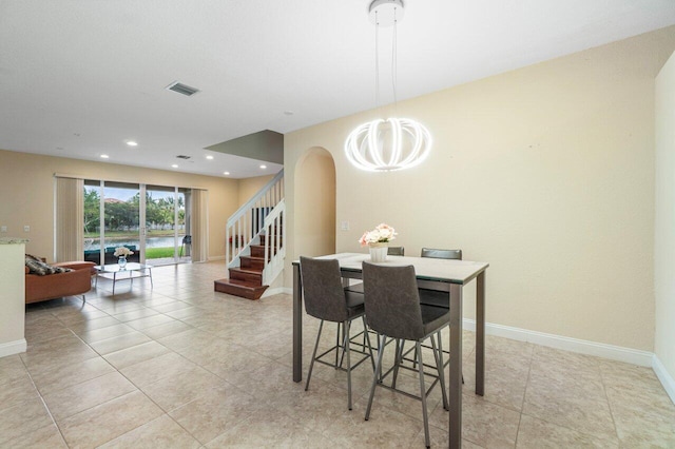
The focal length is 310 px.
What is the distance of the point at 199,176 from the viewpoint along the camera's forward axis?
378 inches

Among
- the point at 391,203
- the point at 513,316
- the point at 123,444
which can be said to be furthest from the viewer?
the point at 391,203

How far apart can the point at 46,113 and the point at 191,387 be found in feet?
14.4

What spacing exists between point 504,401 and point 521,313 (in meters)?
1.30

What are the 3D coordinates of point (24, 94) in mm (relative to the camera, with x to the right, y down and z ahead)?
(-3619, -1507, 3562)

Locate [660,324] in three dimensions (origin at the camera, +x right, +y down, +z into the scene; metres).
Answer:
(2.54, 0.78, 2.42)

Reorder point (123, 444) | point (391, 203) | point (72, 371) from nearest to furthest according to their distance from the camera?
point (123, 444)
point (72, 371)
point (391, 203)

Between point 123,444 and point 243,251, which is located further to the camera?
point 243,251

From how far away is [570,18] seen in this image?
2350mm

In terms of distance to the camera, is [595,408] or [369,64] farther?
[369,64]

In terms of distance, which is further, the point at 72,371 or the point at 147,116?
the point at 147,116

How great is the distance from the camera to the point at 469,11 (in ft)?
7.37

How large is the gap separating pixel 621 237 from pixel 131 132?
259 inches

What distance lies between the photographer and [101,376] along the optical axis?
8.01 ft

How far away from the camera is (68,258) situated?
23.3 ft

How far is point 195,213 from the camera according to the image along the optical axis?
9.47m

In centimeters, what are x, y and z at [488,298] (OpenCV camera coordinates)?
(164, 80, 333)

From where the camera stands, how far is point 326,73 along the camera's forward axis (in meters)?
3.18

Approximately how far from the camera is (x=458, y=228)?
11.5 ft

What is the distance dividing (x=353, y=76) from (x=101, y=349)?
145 inches

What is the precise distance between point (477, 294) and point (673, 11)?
8.43 ft

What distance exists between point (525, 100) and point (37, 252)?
9290mm

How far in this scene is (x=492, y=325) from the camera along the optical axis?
330cm
